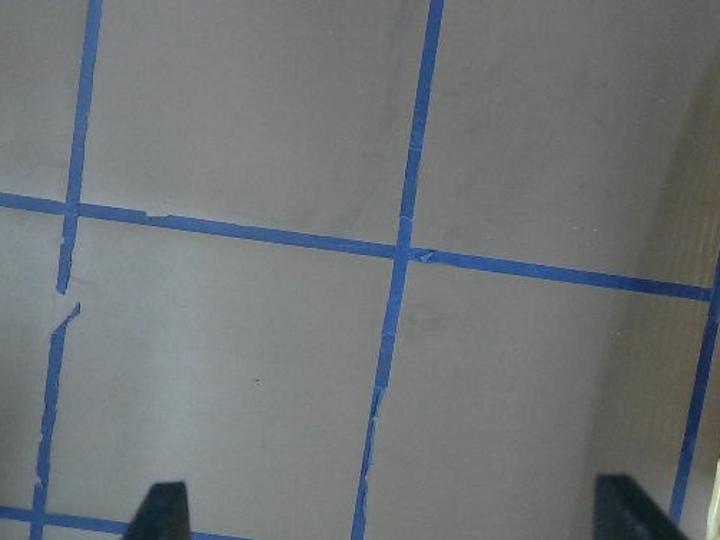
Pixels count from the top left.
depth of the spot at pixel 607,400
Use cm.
50.3 centimetres
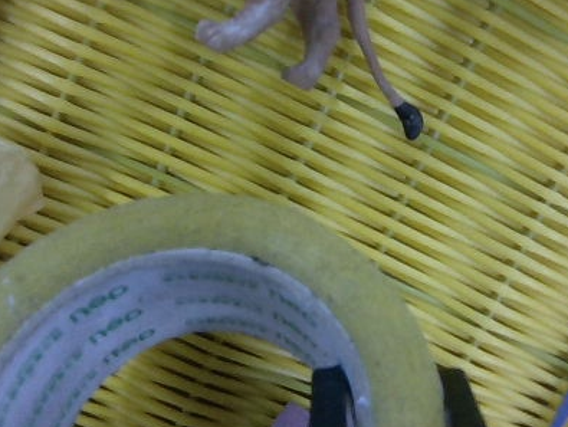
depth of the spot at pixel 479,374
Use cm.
21.4 centimetres
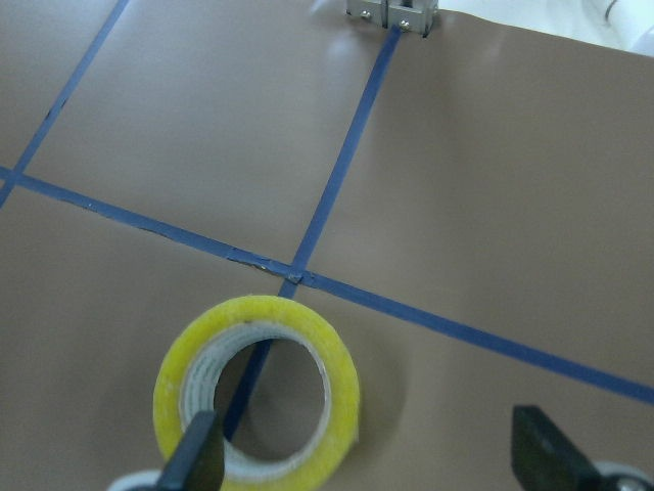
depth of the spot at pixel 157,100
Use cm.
37.7 centimetres
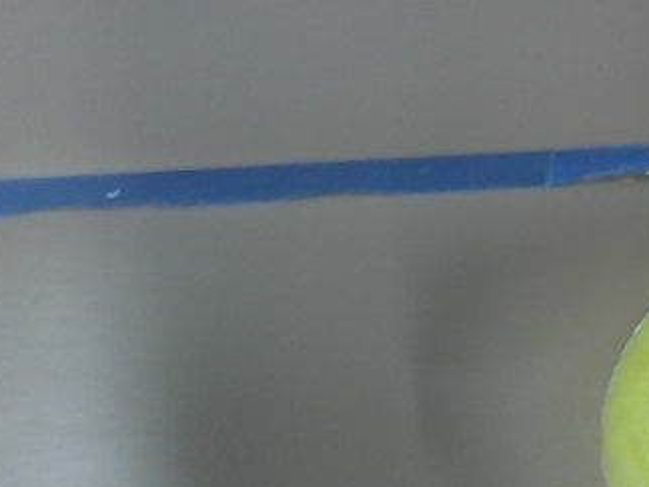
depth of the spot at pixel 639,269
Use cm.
25.4 centimetres
